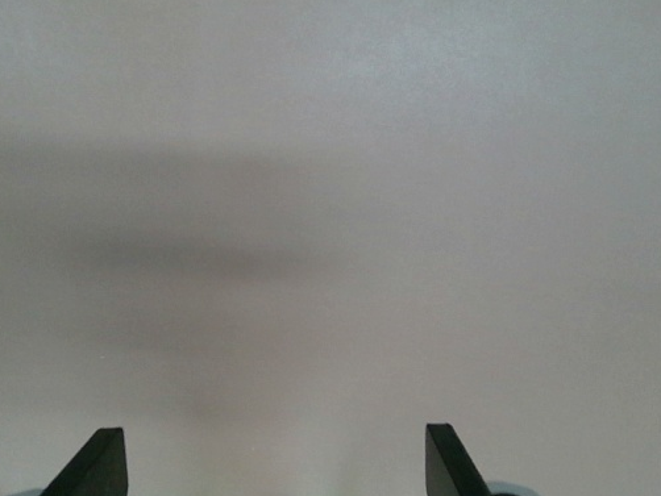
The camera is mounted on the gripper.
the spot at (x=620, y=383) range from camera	603 mm
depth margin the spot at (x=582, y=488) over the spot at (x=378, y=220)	99 mm
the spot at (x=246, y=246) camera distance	555 mm
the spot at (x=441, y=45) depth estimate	498 mm
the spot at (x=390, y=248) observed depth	556 mm
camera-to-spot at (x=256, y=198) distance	540 mm
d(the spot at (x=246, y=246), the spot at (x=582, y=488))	517 mm
